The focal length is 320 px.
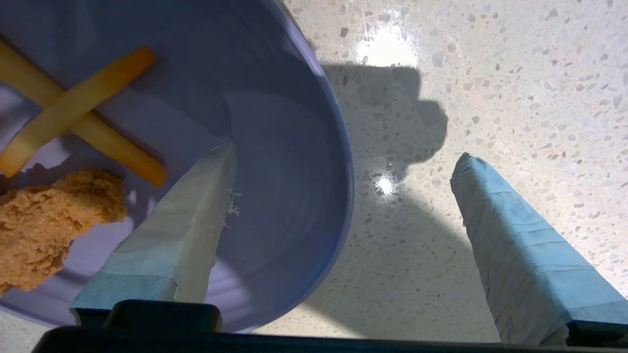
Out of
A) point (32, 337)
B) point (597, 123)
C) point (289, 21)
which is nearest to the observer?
point (289, 21)

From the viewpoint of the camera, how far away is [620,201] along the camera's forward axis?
156 millimetres

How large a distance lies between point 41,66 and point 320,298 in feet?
0.578

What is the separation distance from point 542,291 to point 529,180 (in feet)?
0.322

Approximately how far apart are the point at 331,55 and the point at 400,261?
0.390ft

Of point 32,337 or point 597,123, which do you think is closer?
point 597,123

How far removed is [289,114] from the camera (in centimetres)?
12.9

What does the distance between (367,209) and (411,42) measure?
0.259 feet

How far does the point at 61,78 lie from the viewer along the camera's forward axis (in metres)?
0.122

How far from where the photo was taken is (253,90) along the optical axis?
12.5 cm

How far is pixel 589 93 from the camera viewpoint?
0.421 feet

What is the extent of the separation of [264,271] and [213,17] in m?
0.117

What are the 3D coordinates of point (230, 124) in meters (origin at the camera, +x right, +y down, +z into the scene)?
(-0.034, -0.021, 0.133)

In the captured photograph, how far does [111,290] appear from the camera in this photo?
0.218 ft

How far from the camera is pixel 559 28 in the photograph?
11.7 centimetres

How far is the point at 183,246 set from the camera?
7.8 centimetres

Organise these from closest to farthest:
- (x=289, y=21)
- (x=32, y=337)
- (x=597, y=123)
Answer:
(x=289, y=21), (x=597, y=123), (x=32, y=337)

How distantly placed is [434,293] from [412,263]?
32 mm

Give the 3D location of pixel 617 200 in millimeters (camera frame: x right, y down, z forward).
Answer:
(153, 13, 156)

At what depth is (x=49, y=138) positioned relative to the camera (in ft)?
0.392

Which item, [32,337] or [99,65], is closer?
[99,65]

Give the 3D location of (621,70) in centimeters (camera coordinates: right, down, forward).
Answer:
(12.2, -4.1, 12.4)
